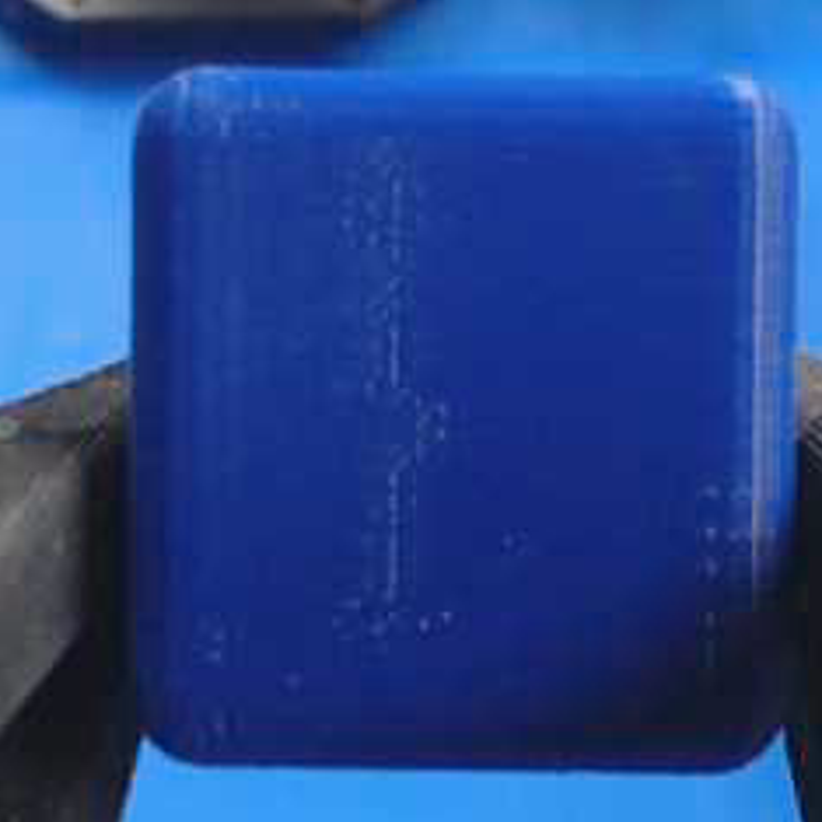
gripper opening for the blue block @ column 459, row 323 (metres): 0.038
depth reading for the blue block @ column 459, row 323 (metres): 0.128
